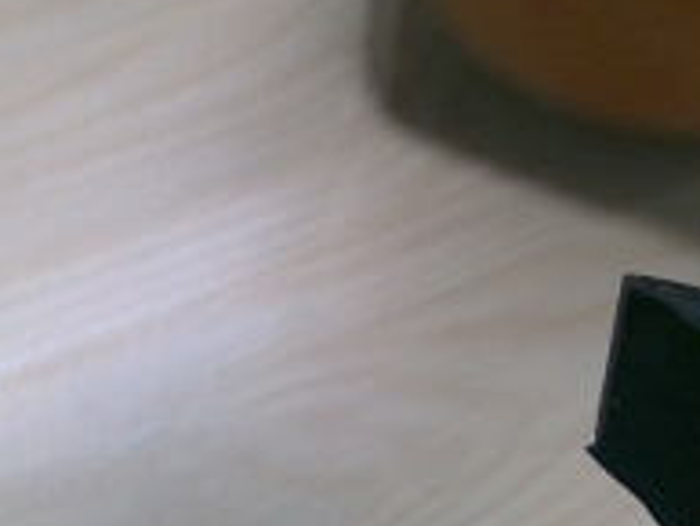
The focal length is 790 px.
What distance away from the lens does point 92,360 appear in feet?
0.572

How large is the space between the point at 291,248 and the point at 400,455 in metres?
0.057

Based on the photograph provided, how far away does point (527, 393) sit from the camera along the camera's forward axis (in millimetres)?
184

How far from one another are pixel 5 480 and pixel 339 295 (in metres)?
0.087

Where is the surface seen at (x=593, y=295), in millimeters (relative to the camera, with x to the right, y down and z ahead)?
(56, 8, 199)

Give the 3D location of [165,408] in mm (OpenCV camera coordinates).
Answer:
(-41, 32, 171)

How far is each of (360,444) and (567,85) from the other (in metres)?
0.096

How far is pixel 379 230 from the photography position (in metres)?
0.202

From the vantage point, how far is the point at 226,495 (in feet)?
0.535

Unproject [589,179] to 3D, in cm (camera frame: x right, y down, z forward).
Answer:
(6.1, -2.2, 21.7)

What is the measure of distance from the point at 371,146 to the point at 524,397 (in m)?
0.076

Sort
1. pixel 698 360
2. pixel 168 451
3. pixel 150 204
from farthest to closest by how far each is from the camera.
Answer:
pixel 150 204 > pixel 168 451 > pixel 698 360

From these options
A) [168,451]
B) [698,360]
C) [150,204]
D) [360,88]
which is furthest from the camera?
[360,88]

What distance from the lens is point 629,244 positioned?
0.208 metres

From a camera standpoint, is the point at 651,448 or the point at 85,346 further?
the point at 85,346

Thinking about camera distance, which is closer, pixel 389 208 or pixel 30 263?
pixel 30 263

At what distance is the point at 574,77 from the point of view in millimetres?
192

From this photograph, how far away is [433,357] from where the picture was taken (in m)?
0.185

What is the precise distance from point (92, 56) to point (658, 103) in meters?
0.149

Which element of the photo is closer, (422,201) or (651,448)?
(651,448)

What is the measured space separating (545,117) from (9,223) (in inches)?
5.77

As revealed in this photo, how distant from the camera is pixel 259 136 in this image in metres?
0.213

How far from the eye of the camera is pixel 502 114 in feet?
0.742
